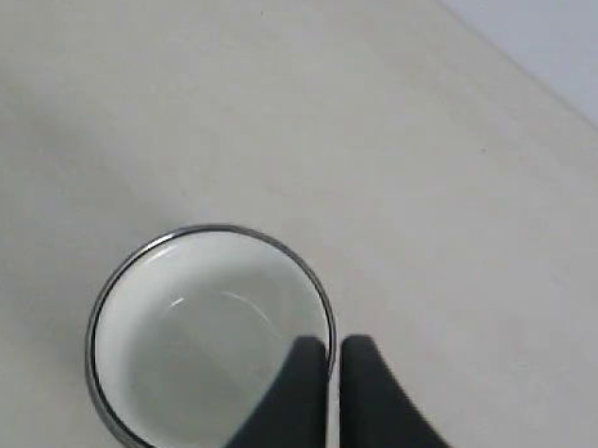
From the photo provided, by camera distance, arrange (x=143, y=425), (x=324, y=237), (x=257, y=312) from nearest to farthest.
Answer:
(x=143, y=425) → (x=257, y=312) → (x=324, y=237)

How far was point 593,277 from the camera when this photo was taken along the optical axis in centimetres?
54.1

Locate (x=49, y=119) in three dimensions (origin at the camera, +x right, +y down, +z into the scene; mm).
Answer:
(-194, -82, 511)

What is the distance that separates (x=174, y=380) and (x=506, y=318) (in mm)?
265

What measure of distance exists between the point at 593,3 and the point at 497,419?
351 mm

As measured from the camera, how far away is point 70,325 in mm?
439

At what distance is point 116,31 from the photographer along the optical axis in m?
0.565

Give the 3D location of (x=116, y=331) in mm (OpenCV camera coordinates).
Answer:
(-105, 62, 378)

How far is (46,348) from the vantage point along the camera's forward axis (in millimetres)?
430

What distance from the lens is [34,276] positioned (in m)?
0.450

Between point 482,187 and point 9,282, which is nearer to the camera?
point 9,282

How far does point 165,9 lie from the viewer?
588 millimetres

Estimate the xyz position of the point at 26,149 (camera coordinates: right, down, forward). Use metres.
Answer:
(-0.204, -0.056, 0.494)

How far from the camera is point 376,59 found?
0.610m

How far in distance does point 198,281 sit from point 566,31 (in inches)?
15.73

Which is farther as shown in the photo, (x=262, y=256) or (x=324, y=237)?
(x=324, y=237)

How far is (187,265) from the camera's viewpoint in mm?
404

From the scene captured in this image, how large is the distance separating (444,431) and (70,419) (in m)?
0.251

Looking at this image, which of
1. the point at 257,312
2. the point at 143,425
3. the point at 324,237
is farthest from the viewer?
the point at 324,237

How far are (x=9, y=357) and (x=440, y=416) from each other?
29.3cm

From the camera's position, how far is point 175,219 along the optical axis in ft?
1.607

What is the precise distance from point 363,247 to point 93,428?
232mm

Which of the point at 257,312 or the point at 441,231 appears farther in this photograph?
the point at 441,231
